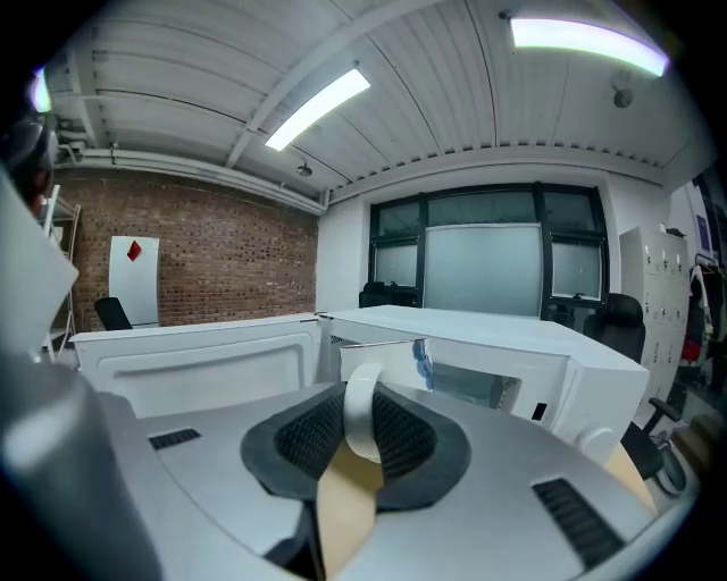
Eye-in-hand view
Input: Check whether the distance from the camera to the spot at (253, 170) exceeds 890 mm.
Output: yes
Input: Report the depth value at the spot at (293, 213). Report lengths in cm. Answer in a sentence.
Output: The spot at (293, 213) appears at a camera distance of 287 cm.
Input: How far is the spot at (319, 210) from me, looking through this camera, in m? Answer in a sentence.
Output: From the viewpoint of this photo, the spot at (319, 210) is 2.99 m away.
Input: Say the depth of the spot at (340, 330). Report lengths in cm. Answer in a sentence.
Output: Looking through the camera, the spot at (340, 330) is about 29 cm away.
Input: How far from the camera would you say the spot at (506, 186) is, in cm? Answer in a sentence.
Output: The spot at (506, 186) sits 176 cm from the camera.
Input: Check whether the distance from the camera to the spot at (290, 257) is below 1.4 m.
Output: no
